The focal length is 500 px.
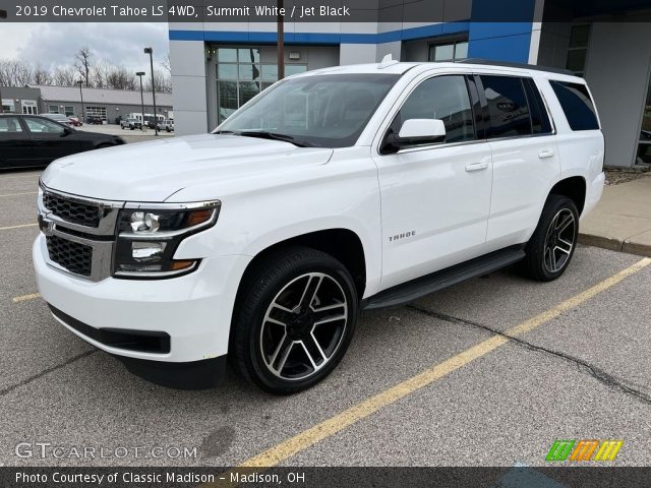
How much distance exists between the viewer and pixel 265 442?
2.62 metres

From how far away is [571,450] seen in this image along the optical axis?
8.42 ft

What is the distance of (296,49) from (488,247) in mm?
19952

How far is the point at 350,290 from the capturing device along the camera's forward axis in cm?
312

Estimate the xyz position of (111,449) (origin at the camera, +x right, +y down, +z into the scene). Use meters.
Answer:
(-1.09, 1.05, 2.55)

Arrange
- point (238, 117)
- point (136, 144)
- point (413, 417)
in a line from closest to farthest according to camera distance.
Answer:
point (413, 417), point (136, 144), point (238, 117)

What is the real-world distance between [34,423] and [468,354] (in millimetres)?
2738

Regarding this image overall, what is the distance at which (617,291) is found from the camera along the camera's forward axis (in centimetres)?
484

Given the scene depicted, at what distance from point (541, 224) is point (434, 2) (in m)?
15.5

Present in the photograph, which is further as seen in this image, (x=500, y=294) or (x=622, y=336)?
(x=500, y=294)

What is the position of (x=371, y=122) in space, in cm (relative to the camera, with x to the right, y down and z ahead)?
(30, -79, 323)

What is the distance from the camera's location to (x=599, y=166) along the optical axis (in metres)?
5.36

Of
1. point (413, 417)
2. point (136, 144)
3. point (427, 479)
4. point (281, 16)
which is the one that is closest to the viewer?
point (427, 479)

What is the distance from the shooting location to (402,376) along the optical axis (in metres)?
3.26

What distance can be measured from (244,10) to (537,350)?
68.5 feet

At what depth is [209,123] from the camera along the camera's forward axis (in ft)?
74.2

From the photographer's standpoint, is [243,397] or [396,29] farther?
[396,29]

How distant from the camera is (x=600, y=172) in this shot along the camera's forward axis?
17.9 ft

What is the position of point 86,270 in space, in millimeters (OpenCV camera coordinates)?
(-1232, 139, 2586)

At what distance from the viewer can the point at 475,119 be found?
12.9ft

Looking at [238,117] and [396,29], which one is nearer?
[238,117]

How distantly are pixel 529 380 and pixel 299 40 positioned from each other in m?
20.4

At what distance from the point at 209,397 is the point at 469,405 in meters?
1.55
